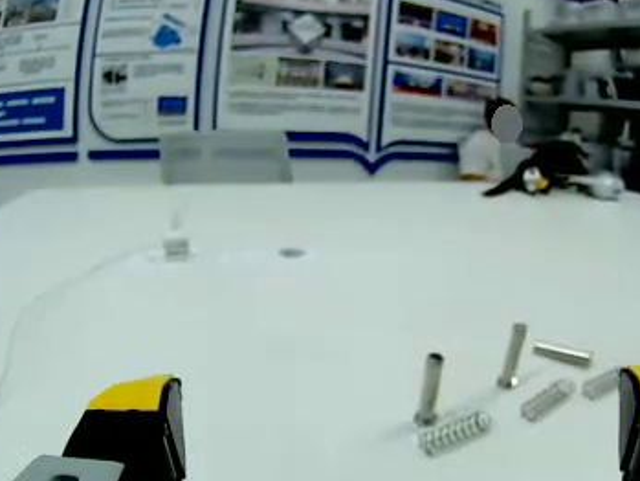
What's the z-distance of the pins at (430,388) from the camera, in m? Answer in JSON. -> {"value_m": 0.24}
Depth-wise, the spot at (149,105) or the spot at (382,305): which comes first? Answer in JSON. -> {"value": "spot at (382,305)"}
Check which of the spot at (186,184) and the spot at (195,8) is farther from the camera. Answer in JSON. -> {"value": "spot at (195,8)"}
How far does the spot at (637,44) lie from the point of view of this shot, in m? Answer in JSON. -> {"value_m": 1.86}
Give the depth of the spot at (277,127) relative to the camera. (Unit: m) Answer in JSON. -> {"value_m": 2.21}
